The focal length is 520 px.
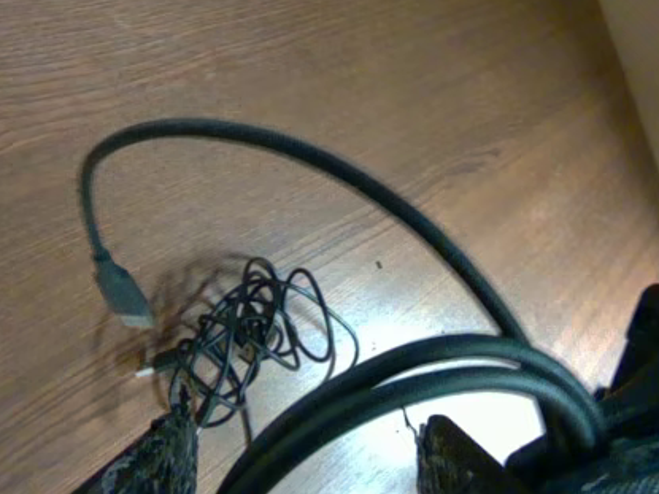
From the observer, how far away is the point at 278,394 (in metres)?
0.37

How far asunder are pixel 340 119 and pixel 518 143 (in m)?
0.26

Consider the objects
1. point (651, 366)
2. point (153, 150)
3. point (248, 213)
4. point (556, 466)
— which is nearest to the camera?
point (556, 466)

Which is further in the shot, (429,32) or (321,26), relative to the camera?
(429,32)

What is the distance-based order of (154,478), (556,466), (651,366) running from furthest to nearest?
(651,366)
(556,466)
(154,478)

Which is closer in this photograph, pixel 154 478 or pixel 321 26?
pixel 154 478

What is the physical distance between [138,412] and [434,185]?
0.33 metres

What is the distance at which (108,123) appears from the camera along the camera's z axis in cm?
32.7

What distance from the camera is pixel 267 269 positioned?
37.9 cm

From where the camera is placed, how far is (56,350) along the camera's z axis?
29.1cm

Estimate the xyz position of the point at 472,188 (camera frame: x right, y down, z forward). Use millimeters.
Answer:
(146, -60, 533)

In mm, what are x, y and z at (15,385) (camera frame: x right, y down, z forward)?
(-173, 76, 276)

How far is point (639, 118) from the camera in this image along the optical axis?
2.604ft

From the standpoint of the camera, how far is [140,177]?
33.3cm

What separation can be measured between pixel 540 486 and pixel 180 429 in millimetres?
62

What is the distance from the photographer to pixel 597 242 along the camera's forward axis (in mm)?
671

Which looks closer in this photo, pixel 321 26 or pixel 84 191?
pixel 84 191

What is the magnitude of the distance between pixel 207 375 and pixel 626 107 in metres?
0.74

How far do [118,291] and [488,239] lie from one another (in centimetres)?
37.2

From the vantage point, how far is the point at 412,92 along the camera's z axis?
1.637 ft

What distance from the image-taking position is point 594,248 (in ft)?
2.18

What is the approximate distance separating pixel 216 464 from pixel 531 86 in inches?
21.45

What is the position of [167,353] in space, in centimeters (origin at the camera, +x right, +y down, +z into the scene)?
(-10.4, 6.8, 32.7)
